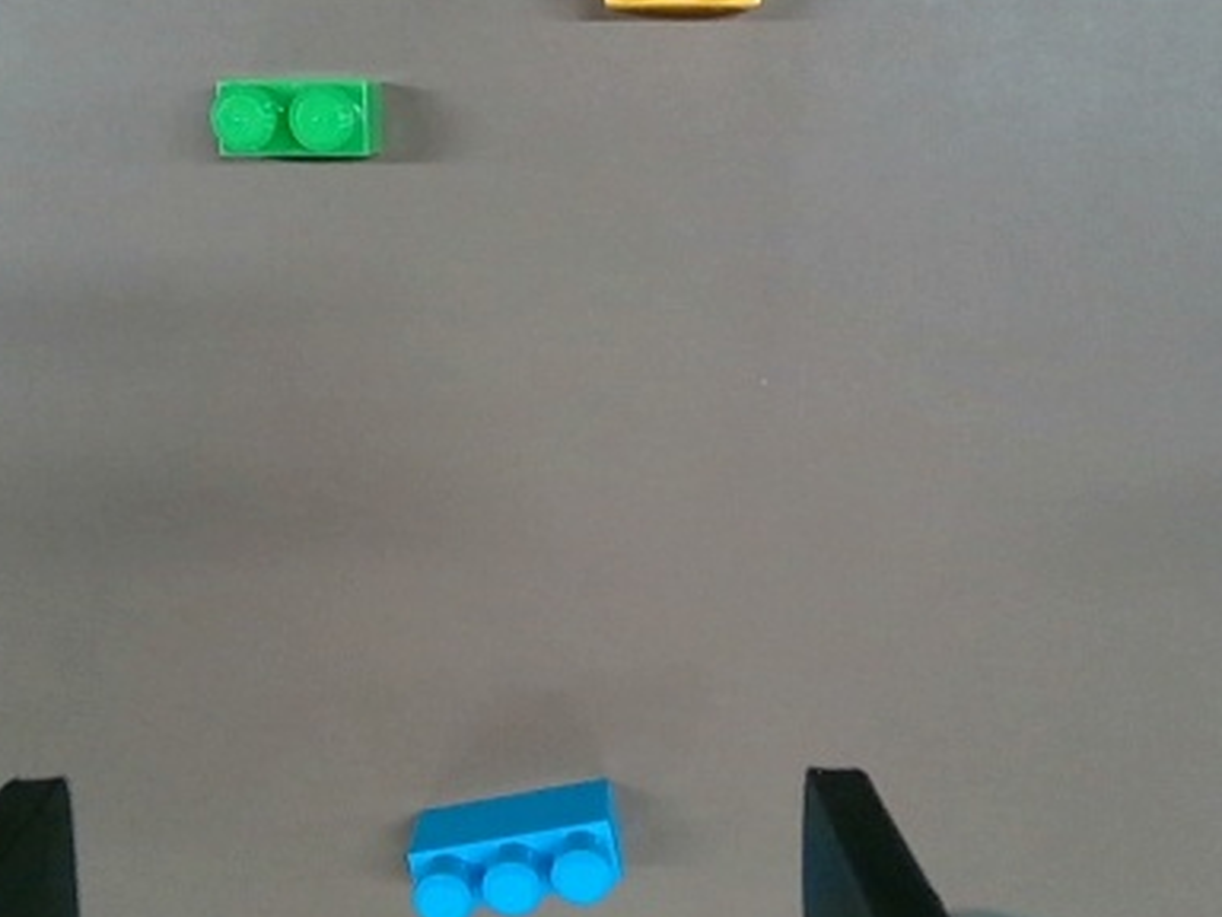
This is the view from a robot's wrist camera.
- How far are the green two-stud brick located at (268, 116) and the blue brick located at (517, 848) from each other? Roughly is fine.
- Approximately 13 inches.
